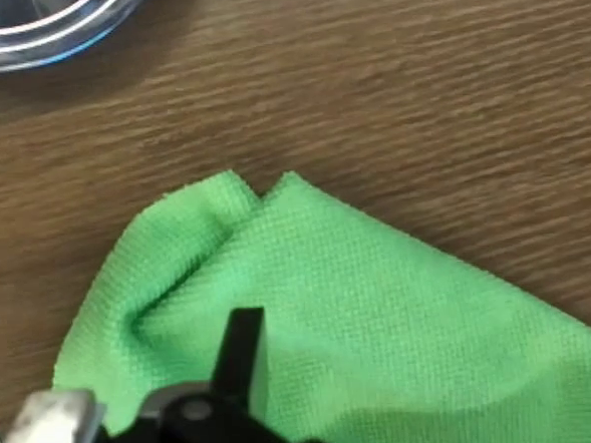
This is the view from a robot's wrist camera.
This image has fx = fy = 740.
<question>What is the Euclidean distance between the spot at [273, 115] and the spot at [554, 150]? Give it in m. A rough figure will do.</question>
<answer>Around 0.09m.</answer>
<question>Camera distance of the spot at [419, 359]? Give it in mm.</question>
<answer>I'd estimate 230mm.</answer>
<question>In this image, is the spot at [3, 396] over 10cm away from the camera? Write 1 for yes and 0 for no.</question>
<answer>1</answer>
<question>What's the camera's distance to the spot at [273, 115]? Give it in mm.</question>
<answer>Looks like 229mm.</answer>
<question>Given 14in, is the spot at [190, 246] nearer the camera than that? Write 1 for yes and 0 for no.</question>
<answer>1</answer>
